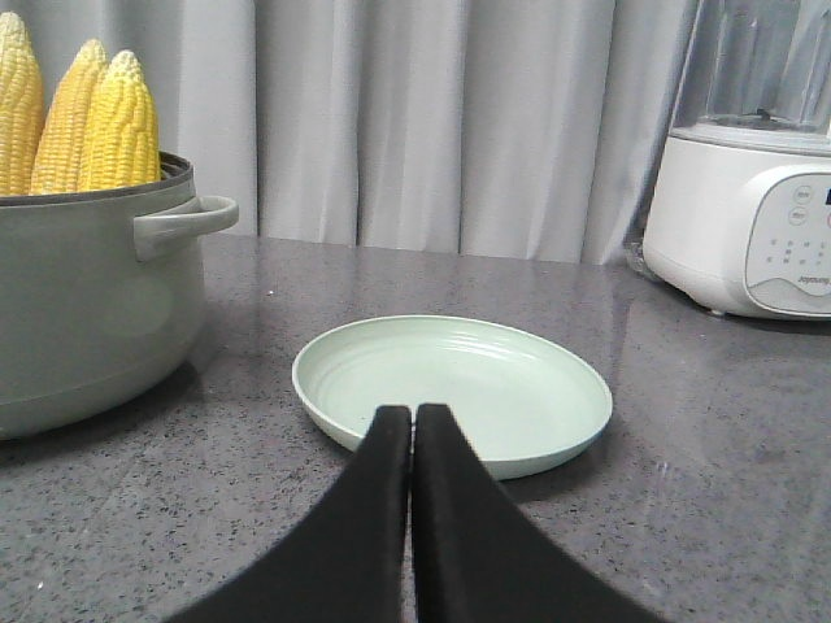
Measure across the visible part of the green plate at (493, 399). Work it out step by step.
Physical size ≈ 19.4 cm
Opposite edges: (295, 361), (607, 422)
Apparent size = √((607 - 295)² + (422 - 361)²) = 318 px
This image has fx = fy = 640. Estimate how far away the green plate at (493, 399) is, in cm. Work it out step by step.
Distance from the camera = focal length × physical size / apparent size = 640 × 19.4 / 318 = 39.0 cm
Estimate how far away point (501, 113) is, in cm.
78.1
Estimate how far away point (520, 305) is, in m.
0.65
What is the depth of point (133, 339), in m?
0.36
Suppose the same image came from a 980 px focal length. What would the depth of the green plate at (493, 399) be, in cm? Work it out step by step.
Distance from the camera = focal length × physical size / apparent size = 980 × 19.4 / 318 = 59.8 cm
